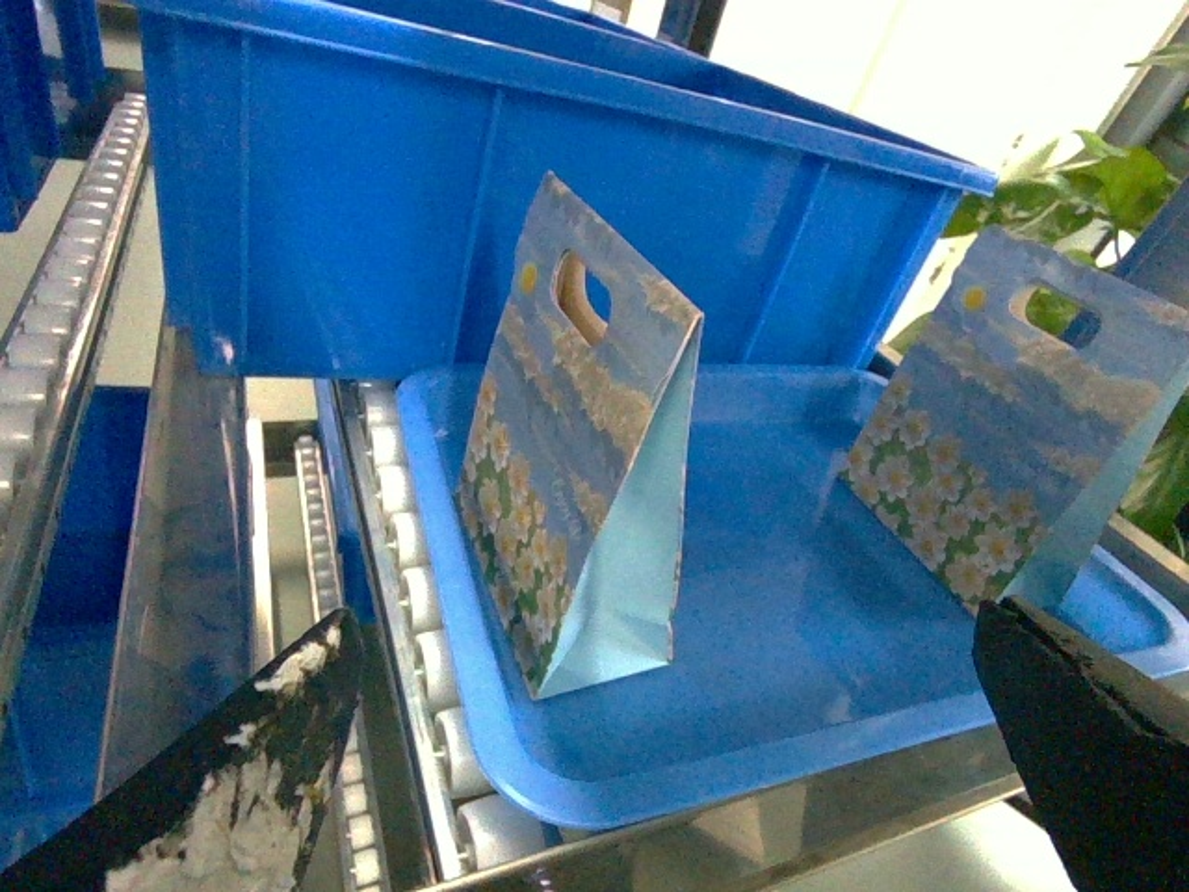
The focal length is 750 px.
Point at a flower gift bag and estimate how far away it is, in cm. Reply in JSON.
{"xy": [578, 448], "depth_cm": 24.6}
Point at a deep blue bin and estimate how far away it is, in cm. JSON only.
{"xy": [463, 207], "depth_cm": 35.7}
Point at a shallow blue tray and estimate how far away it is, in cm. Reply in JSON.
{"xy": [779, 744], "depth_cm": 24.2}
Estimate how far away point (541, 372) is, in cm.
27.0
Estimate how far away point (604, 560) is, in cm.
24.2
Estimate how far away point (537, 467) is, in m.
0.274
